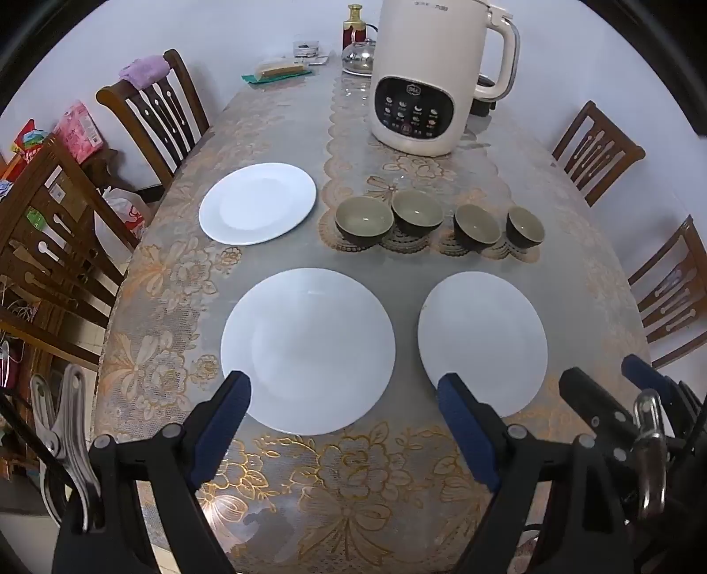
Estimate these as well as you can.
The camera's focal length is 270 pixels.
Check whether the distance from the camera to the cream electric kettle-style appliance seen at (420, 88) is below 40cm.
yes
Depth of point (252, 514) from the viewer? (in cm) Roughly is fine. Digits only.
16
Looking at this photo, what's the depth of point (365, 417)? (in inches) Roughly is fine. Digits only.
8
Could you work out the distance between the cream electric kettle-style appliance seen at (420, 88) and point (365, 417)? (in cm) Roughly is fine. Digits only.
38
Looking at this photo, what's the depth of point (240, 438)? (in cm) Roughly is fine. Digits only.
19
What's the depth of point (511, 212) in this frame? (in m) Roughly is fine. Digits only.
0.29
